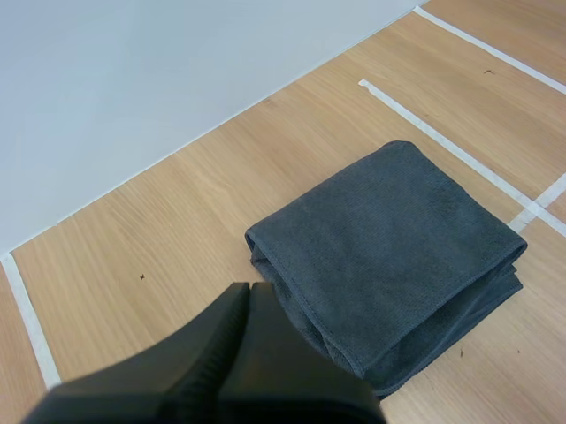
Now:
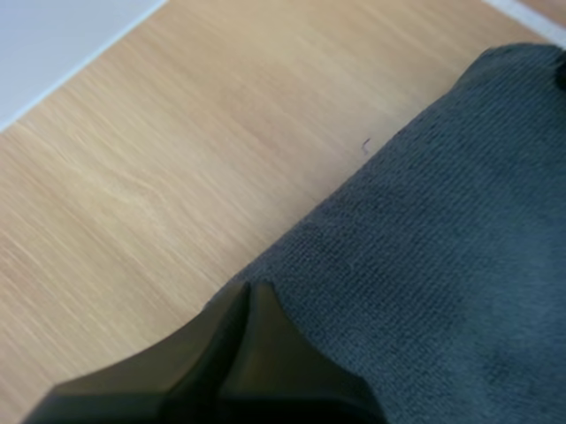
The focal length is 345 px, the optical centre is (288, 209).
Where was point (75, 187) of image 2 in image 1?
[196, 182]
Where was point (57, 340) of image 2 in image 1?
[179, 242]
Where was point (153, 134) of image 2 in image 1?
[234, 164]
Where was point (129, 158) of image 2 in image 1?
[222, 173]
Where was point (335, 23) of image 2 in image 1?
[328, 123]
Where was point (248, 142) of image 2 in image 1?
[277, 171]
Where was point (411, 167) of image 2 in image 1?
[338, 182]
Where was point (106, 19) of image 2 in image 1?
[222, 113]
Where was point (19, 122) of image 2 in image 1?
[177, 153]
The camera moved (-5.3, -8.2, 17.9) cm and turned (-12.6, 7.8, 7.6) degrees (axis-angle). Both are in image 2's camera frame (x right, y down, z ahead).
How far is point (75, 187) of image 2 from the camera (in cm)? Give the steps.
Same point in image 1: (196, 182)
Lens distortion: small
Without the rotation = (196, 182) rotated by (12.6, -7.8, -7.6) degrees = (130, 117)
Disparity in y = 117 - 187 = -70 px
Pixels from centre = 117 - 209 = -92 px
Depth = (focal length * move down - pixels from centre * move ahead) / disparity = (345 * (-8.2) - (-92) * 17.9) / (-70) = (-2829 - (-1646.8)) / (-70) = -1182.2 / (-70) = 16.9 cm
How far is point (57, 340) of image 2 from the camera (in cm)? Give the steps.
Same point in image 1: (179, 242)
Lens distortion: small
Without the rotation = (179, 242) rotated by (12.6, -7.8, -7.6) degrees = (125, 184)
Disparity in y = 184 - 340 = -156 px
Pixels from centre = 184 - 209 = -25 px
Depth = (focal length * move down - pixels from centre * move ahead) / disparity = (345 * (-8.2) - (-25) * 17.9) / (-156) = (-2829 - (-447.5)) / (-156) = -2381.5 / (-156) = 15.3 cm
